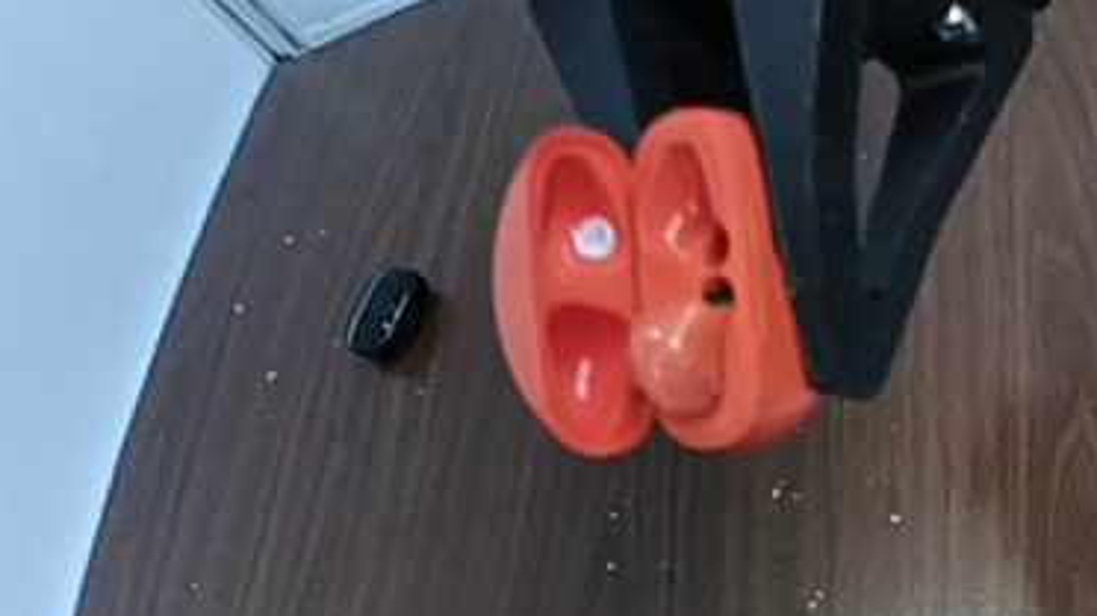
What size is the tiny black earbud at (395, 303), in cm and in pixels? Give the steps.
True size ≈ 5.4 cm
Endpoints: (368, 359), (413, 270)
Apparent size = sqrt((413 - 368)^2 + (359 - 270)^2) = 100 px
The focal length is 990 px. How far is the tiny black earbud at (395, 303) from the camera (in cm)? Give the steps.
Depth = focal length * true size / apparent size = 990 * 5.4 / 100 = 53.5 cm
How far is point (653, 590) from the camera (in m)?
0.39
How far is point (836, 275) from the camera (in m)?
0.14
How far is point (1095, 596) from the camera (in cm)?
30.4
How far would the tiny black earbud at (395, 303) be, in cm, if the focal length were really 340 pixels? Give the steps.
Depth = focal length * true size / apparent size = 340 * 5.4 / 100 = 18.4 cm
